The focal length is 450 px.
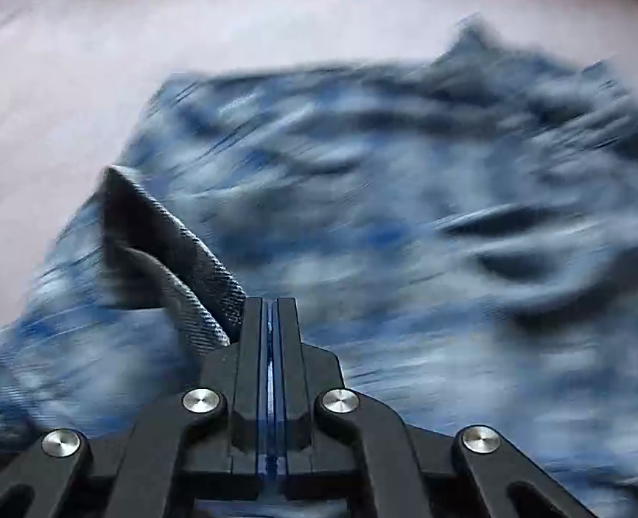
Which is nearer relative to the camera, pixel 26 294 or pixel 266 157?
pixel 26 294

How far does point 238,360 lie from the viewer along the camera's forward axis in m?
0.093

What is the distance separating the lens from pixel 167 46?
13.98 inches

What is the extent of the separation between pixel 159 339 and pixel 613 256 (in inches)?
10.07

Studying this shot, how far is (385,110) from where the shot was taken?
0.296 meters

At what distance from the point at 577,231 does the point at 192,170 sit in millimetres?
240

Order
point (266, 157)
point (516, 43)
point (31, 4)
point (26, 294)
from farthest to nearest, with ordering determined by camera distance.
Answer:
point (31, 4) → point (516, 43) → point (266, 157) → point (26, 294)

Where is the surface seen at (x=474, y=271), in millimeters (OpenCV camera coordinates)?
(84, 8, 235)

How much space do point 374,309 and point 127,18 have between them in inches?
15.44

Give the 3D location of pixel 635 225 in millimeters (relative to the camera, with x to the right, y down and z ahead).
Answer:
(214, -13, 251)

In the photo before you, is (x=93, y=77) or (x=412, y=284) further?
(x=93, y=77)

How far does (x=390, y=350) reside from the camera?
20.6 cm

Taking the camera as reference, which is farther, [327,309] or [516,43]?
[516,43]

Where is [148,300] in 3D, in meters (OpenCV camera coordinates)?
(-0.066, 0.017, 0.168)

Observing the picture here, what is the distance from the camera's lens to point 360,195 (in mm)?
260

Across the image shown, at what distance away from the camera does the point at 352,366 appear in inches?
7.84

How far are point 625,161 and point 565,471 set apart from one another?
225 millimetres

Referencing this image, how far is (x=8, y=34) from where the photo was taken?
0.389 metres

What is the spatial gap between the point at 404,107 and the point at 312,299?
15.7 centimetres

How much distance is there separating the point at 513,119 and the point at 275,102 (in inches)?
6.82

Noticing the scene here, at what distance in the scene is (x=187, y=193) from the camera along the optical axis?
0.245 metres

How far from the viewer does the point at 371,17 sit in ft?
1.271

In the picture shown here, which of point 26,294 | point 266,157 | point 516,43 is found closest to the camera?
point 26,294
